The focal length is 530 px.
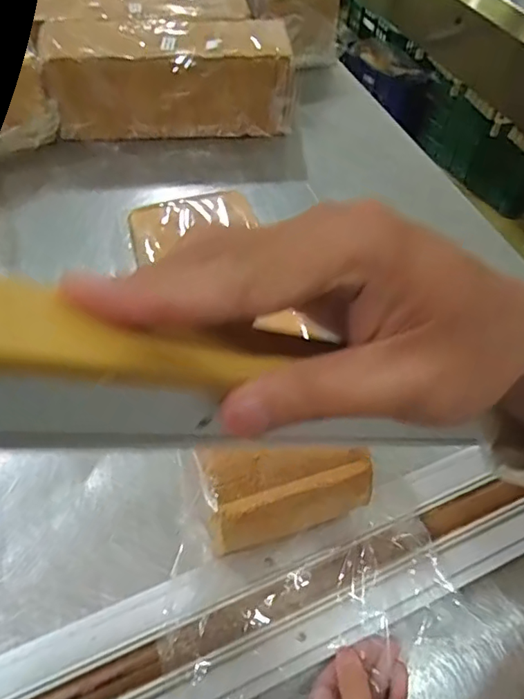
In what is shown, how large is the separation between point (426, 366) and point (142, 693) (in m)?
0.348

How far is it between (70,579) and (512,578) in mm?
379

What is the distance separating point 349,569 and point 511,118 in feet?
4.838

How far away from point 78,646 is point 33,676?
3.4 cm

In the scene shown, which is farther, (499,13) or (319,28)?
(499,13)

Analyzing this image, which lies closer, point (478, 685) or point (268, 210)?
point (478, 685)

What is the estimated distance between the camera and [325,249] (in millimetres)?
146

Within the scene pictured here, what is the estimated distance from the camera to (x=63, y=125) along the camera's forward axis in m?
0.801

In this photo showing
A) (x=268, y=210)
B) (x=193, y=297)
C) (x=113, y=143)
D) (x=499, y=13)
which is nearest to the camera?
(x=193, y=297)

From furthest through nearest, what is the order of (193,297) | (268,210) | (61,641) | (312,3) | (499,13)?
(499,13) → (312,3) → (268,210) → (61,641) → (193,297)

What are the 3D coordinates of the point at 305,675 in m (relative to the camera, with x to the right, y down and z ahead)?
(0.031, 0.237, 0.388)

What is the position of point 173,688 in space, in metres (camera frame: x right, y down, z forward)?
(-0.063, 0.238, 0.375)

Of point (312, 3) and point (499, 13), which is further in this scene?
point (499, 13)

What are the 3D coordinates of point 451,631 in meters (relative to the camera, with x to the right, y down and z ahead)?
(0.157, 0.233, 0.441)

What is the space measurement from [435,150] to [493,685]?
98.95 inches

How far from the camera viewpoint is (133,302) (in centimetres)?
14.0

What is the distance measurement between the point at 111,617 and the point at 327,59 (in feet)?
3.317

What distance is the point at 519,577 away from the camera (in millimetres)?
461

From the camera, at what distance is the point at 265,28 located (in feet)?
2.747

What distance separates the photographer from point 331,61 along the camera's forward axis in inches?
40.64

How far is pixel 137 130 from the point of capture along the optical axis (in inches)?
32.58

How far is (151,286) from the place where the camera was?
140mm

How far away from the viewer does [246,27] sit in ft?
2.718
